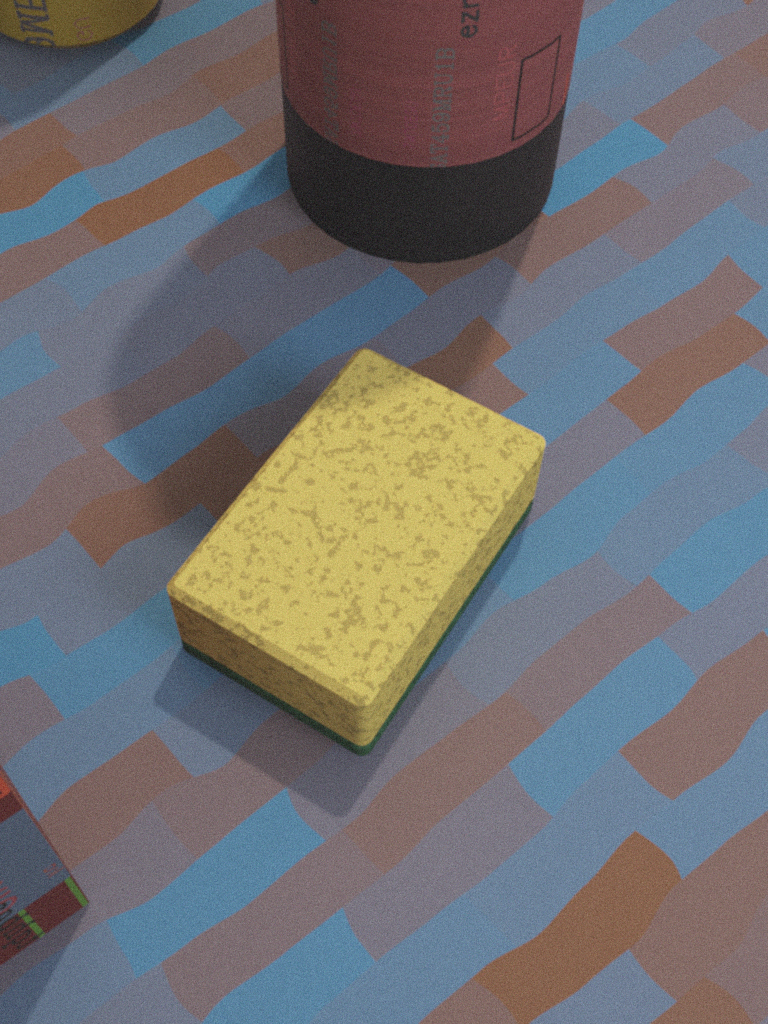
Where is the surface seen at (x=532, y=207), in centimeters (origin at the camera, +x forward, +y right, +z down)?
(40.1, 4.7, -9.6)

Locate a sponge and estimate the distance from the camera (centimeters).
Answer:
[357,548], 30.5 centimeters

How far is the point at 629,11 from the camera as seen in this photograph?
1.518 feet

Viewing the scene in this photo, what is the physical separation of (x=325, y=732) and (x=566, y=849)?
6.4 cm

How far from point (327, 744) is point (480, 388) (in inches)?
4.64

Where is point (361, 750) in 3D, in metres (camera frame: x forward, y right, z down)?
(0.309, -0.005, 0.058)

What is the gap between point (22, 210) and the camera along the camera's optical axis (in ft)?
1.336

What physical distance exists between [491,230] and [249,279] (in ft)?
0.250

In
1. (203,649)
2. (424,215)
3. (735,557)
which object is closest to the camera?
(203,649)

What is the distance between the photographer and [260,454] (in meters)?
0.360

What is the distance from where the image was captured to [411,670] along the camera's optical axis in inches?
12.18

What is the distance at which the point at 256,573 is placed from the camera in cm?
30.1

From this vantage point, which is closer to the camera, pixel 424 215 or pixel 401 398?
pixel 401 398

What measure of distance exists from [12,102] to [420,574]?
0.799 ft

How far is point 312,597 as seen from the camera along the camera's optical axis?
29.8cm

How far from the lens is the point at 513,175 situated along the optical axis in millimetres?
378

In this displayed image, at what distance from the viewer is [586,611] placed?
0.335 meters

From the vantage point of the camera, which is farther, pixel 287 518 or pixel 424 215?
pixel 424 215
